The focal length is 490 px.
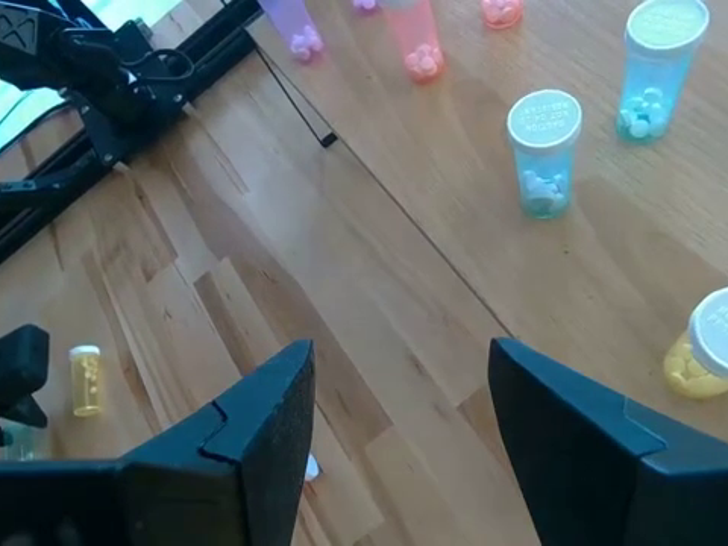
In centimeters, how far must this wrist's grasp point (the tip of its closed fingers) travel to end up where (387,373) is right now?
28.2

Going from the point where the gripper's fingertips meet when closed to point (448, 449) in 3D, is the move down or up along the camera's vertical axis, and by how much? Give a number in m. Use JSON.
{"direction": "down", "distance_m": 0.107}

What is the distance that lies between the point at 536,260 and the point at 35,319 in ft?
1.792

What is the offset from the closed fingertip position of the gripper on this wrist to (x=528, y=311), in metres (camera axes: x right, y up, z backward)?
(0.063, 0.001, -0.111)

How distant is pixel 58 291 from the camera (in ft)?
1.783

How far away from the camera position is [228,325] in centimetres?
45.1

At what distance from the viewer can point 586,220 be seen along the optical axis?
0.227 metres

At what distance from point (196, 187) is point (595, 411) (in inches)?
20.47

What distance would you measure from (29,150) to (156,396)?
443mm

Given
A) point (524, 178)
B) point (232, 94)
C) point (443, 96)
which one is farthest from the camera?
point (232, 94)

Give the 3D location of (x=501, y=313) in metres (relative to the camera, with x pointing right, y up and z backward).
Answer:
(0.063, -0.018, -0.224)

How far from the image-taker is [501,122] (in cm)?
26.2

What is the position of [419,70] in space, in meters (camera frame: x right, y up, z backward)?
(0.032, 0.117, -0.283)

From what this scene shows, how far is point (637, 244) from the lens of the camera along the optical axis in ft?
0.706

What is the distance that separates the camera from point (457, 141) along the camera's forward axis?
26.6 centimetres

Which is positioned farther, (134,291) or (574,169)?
(134,291)

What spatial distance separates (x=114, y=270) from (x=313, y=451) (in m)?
0.306

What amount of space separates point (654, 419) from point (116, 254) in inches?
22.13

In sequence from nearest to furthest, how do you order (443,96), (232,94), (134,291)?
(443,96) < (134,291) < (232,94)

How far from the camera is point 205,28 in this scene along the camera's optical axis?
0.604m

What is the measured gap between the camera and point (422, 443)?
1.169 ft

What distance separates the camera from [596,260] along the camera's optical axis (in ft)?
0.717

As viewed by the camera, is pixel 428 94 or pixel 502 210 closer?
pixel 502 210

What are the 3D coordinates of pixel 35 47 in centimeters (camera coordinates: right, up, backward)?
(-31.0, 21.3, -45.9)

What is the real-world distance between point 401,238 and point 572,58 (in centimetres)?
20.0

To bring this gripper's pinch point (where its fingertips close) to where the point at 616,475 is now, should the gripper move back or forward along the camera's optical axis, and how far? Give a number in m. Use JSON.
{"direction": "back", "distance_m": 0.046}

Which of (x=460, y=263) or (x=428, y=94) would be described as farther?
(x=428, y=94)
